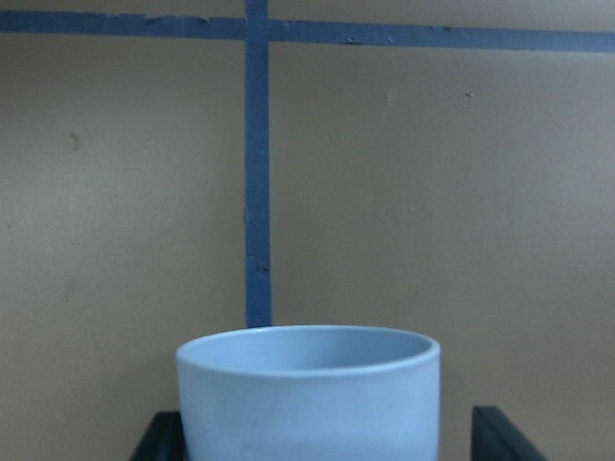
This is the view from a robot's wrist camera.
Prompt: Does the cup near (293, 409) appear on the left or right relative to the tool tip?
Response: left

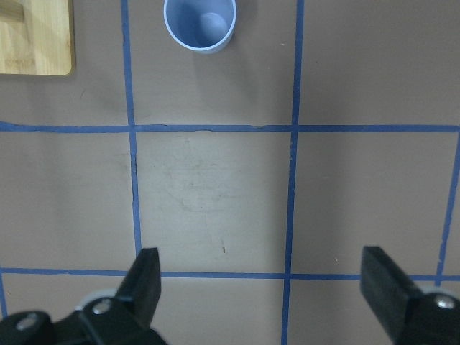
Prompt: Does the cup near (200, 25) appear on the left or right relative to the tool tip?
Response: left

